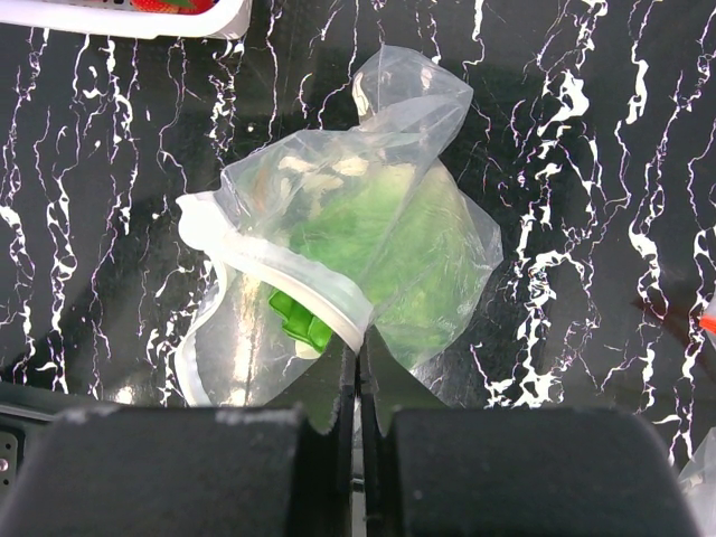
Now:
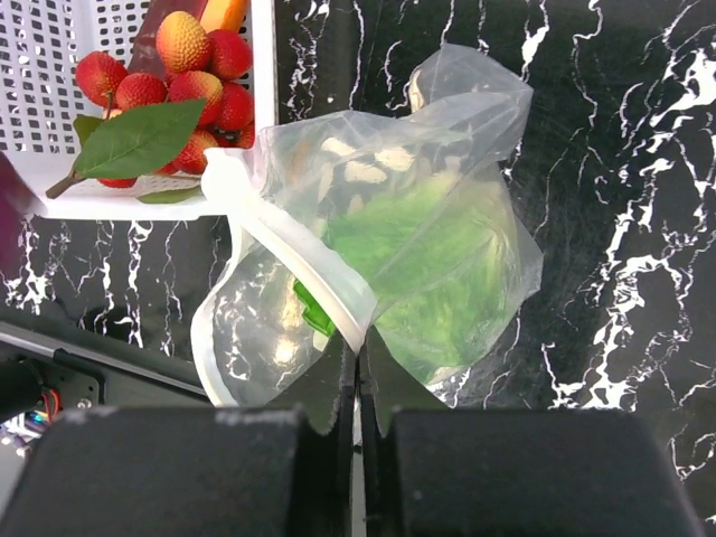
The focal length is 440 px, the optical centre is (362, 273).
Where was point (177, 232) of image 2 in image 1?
[103, 267]
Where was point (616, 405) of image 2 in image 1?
[546, 397]
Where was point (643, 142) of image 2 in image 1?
[534, 150]
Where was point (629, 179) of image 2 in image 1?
[526, 183]
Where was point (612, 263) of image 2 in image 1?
[523, 260]
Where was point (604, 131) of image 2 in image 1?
[499, 142]
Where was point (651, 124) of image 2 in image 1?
[538, 134]
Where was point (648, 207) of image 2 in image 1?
[546, 207]
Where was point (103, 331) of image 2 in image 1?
[23, 381]
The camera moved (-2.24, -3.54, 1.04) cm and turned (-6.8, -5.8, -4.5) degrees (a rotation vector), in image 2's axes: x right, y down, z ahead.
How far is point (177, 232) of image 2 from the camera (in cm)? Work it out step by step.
Match in image 1: (103, 267)
Lens distortion: small
With the camera's turn undone = (103, 267) rotated by (6.8, 5.8, 4.5) degrees = (161, 198)
Disparity in y = 198 − 232 = -34 px
Pixels from centre = 198 − 273 = -75 px
Depth = (focal length × move down − pixels from centre × move ahead) / disparity = (440 × (-3.54) − (-75) × 1.04) / (-34) = (-1557.6 − (-78)) / (-34) = -1479.6 / (-34) = 43.5 cm
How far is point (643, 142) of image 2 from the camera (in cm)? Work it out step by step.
Match in image 1: (534, 150)
Lens distortion: small
With the camera's turn undone = (534, 150) rotated by (6.8, 5.8, 4.5) degrees = (608, 101)
Disparity in y = 101 − 142 = -41 px
Pixels from centre = 101 − 273 = -172 px
Depth = (focal length × move down − pixels from centre × move ahead) / disparity = (440 × (-3.54) − (-172) × 1.04) / (-41) = (-1557.6 − (-178.88)) / (-41) = -1378.72 / (-41) = 33.6 cm
